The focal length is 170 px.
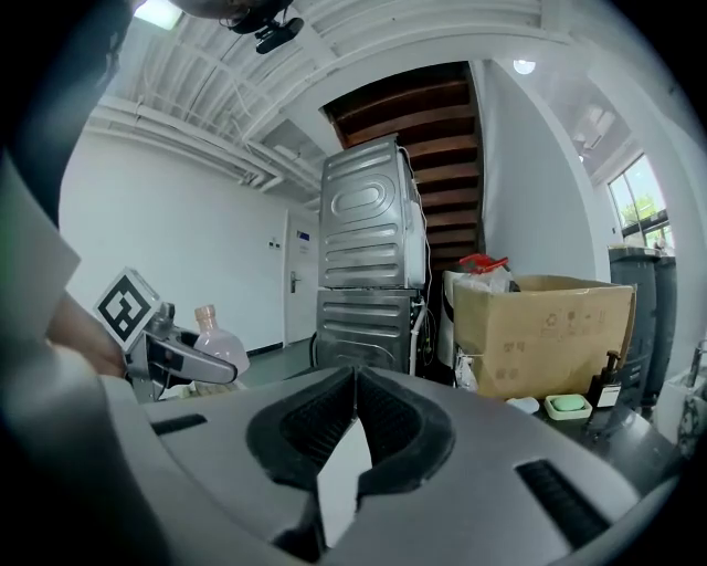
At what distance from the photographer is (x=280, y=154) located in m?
1.515

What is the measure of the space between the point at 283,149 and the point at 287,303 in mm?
2034

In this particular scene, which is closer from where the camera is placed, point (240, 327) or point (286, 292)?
point (240, 327)

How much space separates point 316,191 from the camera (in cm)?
248.9

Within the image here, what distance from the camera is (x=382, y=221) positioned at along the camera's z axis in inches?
29.41

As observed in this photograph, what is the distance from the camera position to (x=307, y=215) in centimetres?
280.7

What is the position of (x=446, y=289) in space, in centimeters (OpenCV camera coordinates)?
(74.7, 5.3, 127.0)

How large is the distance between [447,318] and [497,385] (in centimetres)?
95.6

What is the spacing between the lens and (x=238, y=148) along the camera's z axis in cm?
126.5

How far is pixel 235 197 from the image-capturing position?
5.694ft

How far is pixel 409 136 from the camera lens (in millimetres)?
1215

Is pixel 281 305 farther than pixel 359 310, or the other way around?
pixel 281 305

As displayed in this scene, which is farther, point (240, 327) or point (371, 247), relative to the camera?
point (240, 327)

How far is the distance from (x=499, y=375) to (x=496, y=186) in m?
1.824

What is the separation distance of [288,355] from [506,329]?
7.897 feet

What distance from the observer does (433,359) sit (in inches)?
48.68

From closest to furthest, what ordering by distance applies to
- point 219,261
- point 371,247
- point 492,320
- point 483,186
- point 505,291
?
1. point 492,320
2. point 505,291
3. point 371,247
4. point 483,186
5. point 219,261

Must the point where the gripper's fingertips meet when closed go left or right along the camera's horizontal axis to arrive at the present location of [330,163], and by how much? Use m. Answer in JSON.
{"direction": "left", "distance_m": 0.148}

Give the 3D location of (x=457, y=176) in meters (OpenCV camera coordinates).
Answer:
(0.997, -1.040, 1.320)

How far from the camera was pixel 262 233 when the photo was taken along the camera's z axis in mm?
2097

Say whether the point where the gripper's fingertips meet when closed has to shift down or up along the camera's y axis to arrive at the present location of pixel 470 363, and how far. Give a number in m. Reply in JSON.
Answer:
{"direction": "down", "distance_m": 0.128}

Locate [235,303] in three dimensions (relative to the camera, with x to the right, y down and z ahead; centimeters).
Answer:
(-146.9, 25.5, 178.3)

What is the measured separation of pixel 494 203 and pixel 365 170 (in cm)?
157.0

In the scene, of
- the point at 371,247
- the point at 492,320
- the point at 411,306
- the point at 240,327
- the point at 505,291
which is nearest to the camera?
the point at 492,320

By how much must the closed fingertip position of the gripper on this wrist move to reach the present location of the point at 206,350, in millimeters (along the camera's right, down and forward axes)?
(-194, 39, 64)

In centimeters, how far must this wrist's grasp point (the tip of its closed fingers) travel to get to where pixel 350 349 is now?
74.9

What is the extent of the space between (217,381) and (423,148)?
6.384ft
